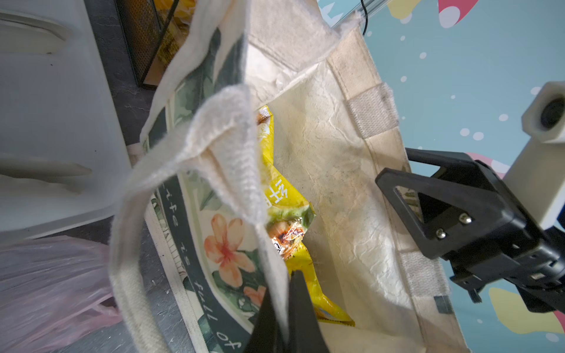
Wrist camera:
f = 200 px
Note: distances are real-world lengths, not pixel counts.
How far off is pixel (112, 86) from pixel (58, 281)?
Answer:
20.3 centimetres
Quick one: depth of pixel (407, 118)?
Answer:
56.7 centimetres
Estimate how far from the lens pixel (58, 281) is.
Answer:
15.7 centimetres
Of pixel (376, 136) and pixel (424, 114), which sits deeper in the scene?
Answer:
pixel (424, 114)
Give the depth of pixel (358, 169) relative to the camera.
Answer:
18.8 centimetres
I'd like to know the distance between pixel (427, 265) and pixel (424, 114).
Answer:
50.1 centimetres
Depth of pixel (427, 265) from the viewer?
Answer:
17.3 centimetres
